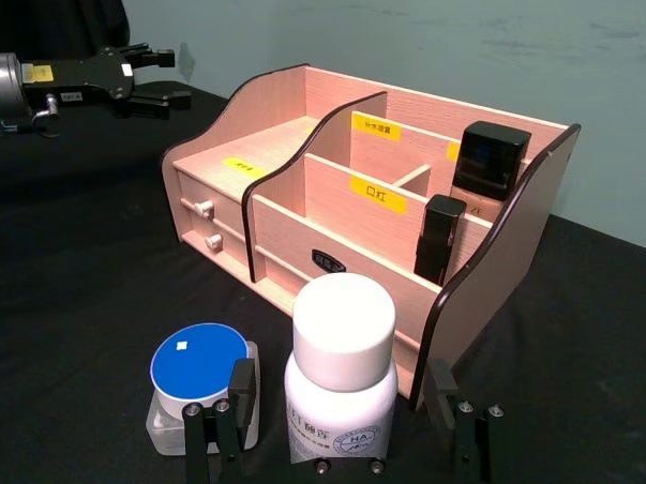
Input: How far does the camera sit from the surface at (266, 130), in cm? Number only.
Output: 43.9
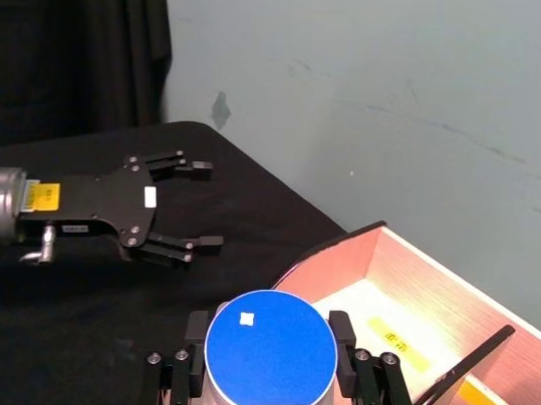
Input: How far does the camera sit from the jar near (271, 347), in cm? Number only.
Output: 13.8
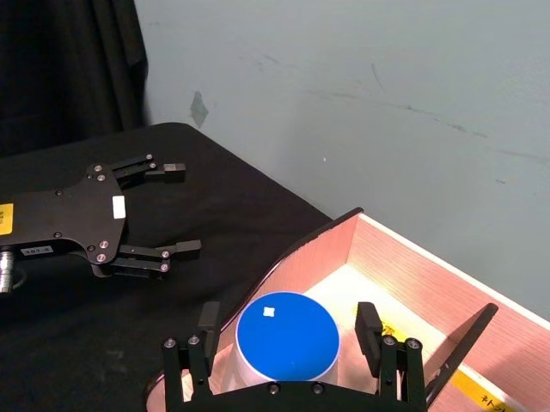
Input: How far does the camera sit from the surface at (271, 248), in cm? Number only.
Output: 42.5
